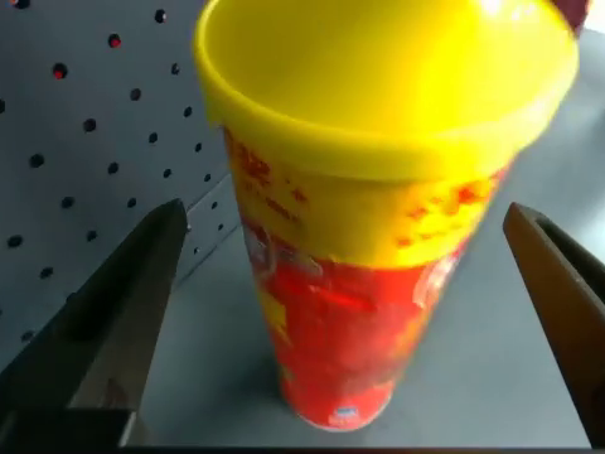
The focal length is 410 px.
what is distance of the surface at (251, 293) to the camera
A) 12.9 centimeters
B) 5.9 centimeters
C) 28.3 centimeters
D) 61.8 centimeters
C
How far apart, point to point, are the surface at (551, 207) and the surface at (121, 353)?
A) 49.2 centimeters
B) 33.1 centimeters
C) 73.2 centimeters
B
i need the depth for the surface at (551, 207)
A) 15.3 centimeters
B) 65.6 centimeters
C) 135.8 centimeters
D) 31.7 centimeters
D
